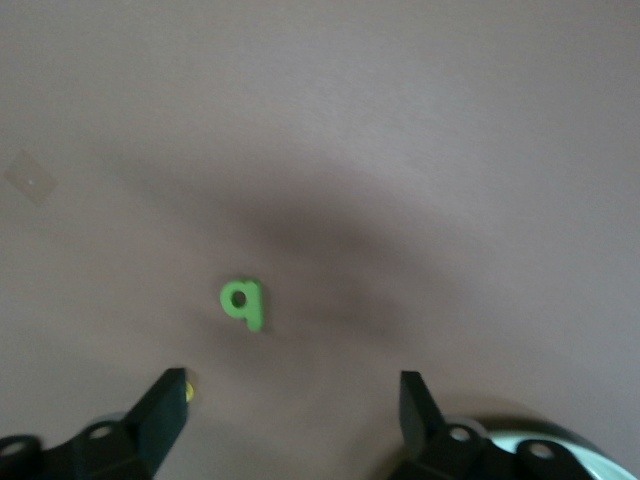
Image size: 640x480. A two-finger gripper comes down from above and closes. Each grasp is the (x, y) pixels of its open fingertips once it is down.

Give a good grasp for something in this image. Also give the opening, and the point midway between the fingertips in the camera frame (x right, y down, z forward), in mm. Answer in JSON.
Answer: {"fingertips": [[208, 303], [280, 302]], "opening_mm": 47, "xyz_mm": [-50, 39, 247]}

